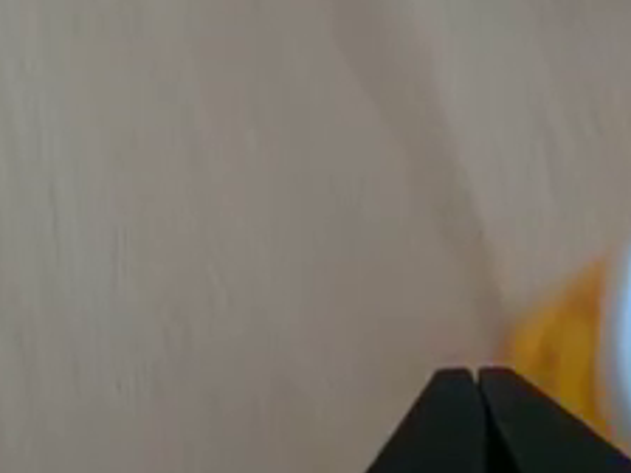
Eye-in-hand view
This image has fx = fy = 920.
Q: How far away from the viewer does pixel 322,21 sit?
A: 0.168 meters
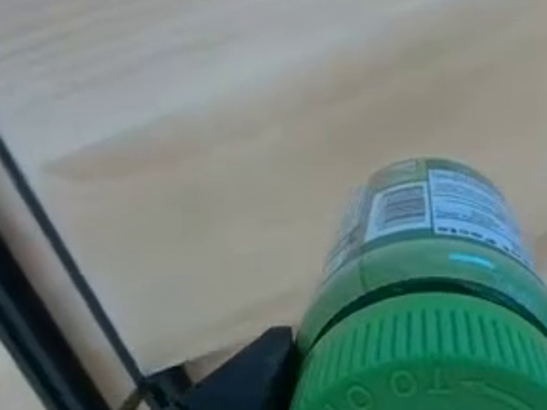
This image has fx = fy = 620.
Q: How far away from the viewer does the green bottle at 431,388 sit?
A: 0.070 meters
